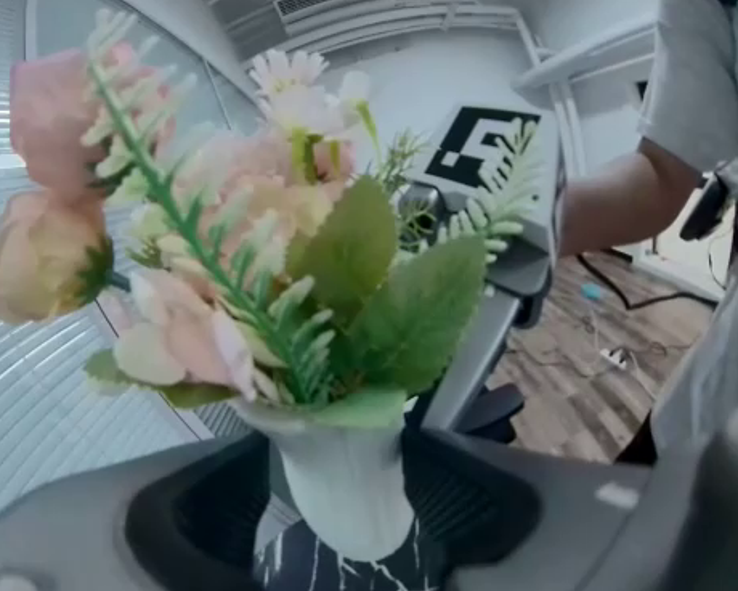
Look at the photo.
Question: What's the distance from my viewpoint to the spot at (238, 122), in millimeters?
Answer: Approximately 1203 mm.

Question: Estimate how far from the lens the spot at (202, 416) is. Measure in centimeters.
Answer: Approximately 44.6 cm.

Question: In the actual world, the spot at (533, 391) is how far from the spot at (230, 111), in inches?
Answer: Approximately 95.1 in.

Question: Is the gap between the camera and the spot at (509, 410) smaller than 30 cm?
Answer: No.

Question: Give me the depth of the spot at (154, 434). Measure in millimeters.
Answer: Approximately 316 mm.

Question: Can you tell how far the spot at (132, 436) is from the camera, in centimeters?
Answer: Approximately 26.7 cm.

